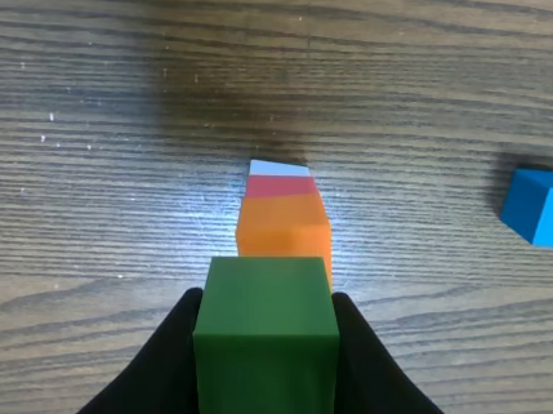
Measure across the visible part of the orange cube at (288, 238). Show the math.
Real size ~ 2.6 cm
Edge pixels: (237, 240), (330, 238)
Size in the image = sqrt((330 - 237)**2 + (240 - 238)**2) = 93 px
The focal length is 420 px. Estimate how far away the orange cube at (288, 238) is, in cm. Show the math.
Distance = focal length * real size / size in the image = 420 * 2.6 / 93 = 11.7 cm
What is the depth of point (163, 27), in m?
0.172
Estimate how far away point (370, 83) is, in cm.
17.8
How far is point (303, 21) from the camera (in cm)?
17.1
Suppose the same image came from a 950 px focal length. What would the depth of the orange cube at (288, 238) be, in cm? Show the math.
Distance = focal length * real size / size in the image = 950 * 2.6 / 93 = 26.6 cm
